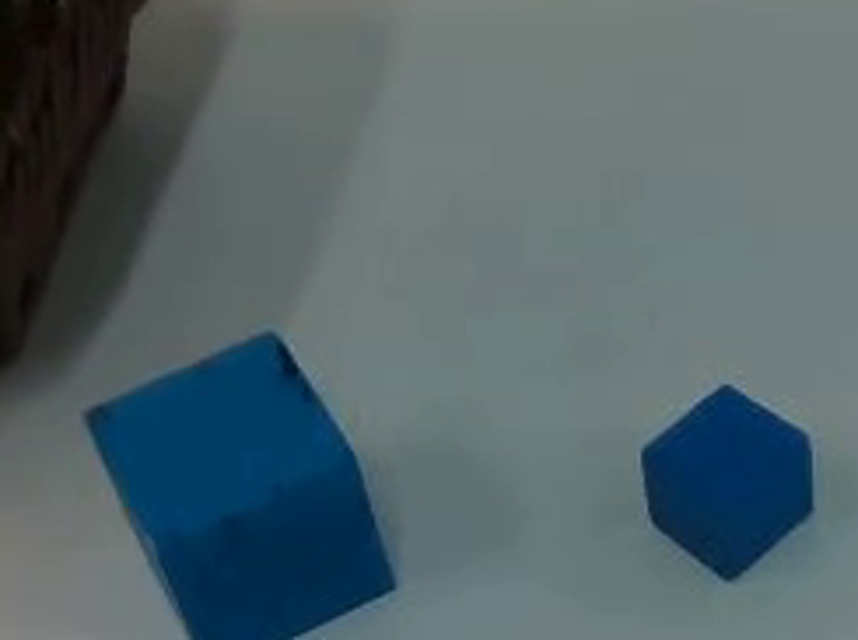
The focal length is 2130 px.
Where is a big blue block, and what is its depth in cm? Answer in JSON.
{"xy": [236, 473], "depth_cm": 47.5}
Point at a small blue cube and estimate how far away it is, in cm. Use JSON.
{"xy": [733, 463], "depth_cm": 49.5}
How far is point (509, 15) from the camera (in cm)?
66.5
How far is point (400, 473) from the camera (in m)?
0.541
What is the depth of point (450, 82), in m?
0.645
